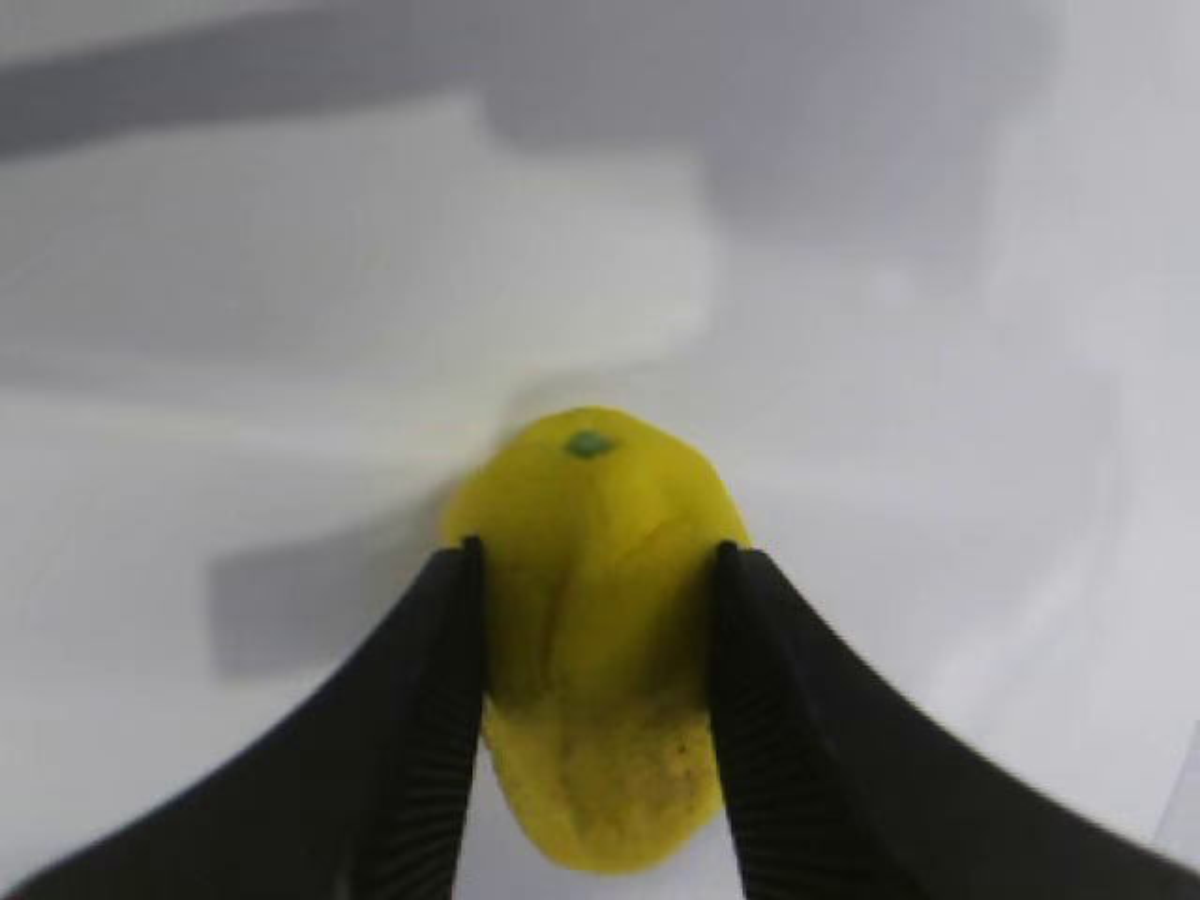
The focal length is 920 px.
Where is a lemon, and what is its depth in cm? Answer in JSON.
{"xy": [600, 640], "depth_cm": 10.8}
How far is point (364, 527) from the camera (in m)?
0.143
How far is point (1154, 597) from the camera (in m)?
0.266
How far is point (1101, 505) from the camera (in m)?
0.241
